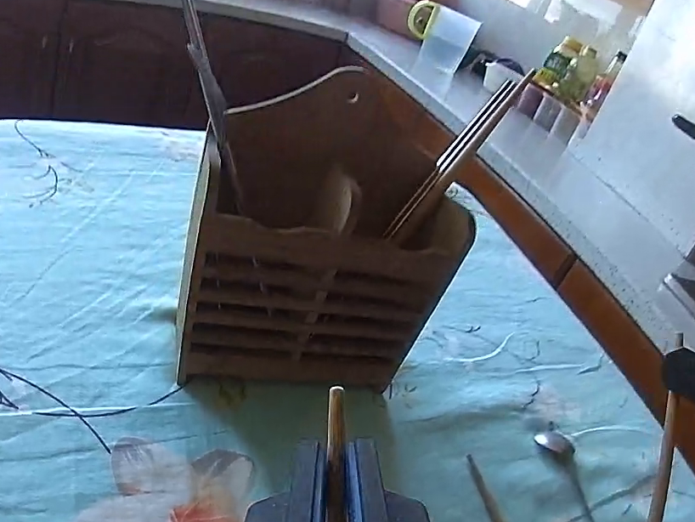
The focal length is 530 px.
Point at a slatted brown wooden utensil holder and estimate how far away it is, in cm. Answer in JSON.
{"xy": [283, 298], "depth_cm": 29.8}
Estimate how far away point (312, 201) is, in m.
0.316
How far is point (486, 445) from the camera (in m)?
0.387
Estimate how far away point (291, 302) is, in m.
0.301
